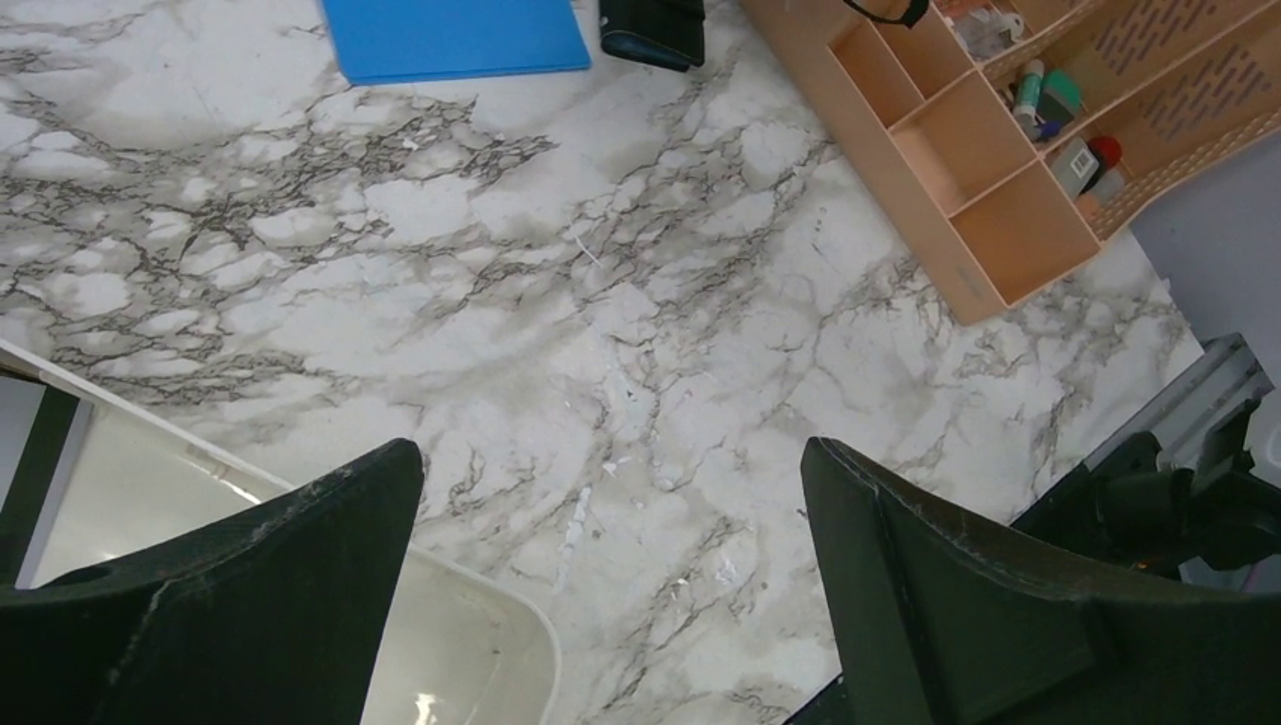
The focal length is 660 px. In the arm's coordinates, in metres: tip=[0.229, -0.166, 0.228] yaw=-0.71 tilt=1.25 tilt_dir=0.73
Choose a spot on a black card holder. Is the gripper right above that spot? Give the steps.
Black card holder: at (651, 29)
Going straight down, the gripper lands at: (476, 541)
Gap right in the picture ≈ 0.085 m
Gap up in the picture ≈ 0.352 m
Picture right, in the arm's axes = (cos(yaw), sin(yaw)) = (cos(-0.71), sin(-0.71)) = (0.758, -0.652)
Picture up, in the arm's axes = (-sin(yaw), cos(yaw)) = (0.652, 0.758)
Move = gap right × picture right + gap up × picture up = 0.085 × (0.758, -0.652) + 0.352 × (0.652, 0.758) = (0.294, 0.211) m
New position = tip + move = (0.229, -0.166) + (0.294, 0.211) = (0.523, 0.045) m
Distance to move = √(0.294² + 0.211²) = 0.362 m
Lined up (within 0.02 m)? 0.362 ≥ 0.02, so no
